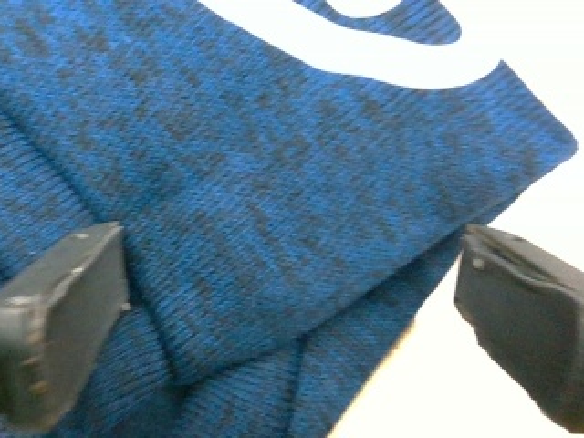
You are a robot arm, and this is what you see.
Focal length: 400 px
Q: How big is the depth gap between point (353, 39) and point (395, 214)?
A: Something like 3.5 cm.
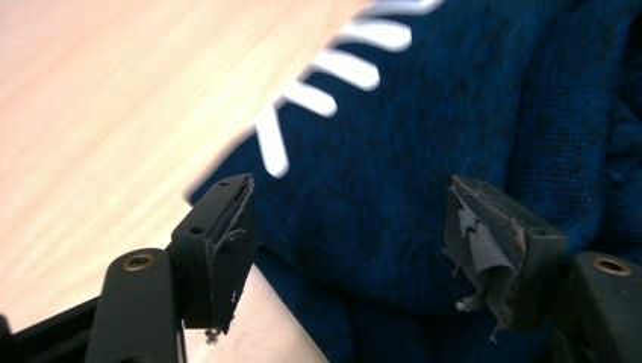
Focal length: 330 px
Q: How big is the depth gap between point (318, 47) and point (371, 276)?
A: Something like 9.8 cm.
